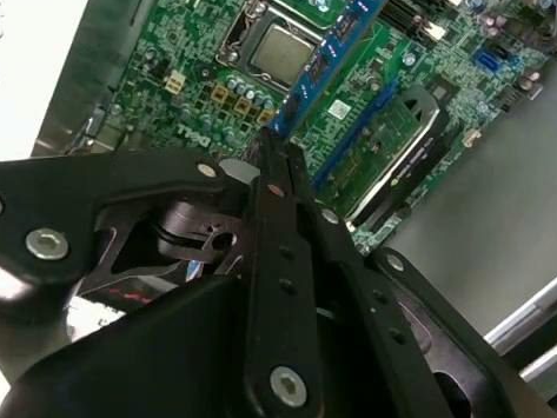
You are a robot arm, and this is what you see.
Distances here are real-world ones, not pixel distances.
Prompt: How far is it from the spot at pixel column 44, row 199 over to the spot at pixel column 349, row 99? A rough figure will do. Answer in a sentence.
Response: It comes to 278 millimetres.

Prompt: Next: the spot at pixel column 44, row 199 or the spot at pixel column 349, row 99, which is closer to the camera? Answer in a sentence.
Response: The nearer one is the spot at pixel column 44, row 199.

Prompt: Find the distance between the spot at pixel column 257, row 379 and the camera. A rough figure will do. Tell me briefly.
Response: Close to 65 millimetres.

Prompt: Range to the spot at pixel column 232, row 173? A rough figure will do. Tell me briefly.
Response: Estimated at 136 millimetres.

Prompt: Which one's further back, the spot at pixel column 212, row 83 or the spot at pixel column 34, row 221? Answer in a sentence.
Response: The spot at pixel column 212, row 83 sits farther back.

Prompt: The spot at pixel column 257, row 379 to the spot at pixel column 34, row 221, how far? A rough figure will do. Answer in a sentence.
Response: I'd say 44 millimetres.

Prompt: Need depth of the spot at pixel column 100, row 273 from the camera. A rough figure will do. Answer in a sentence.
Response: That's 97 millimetres.

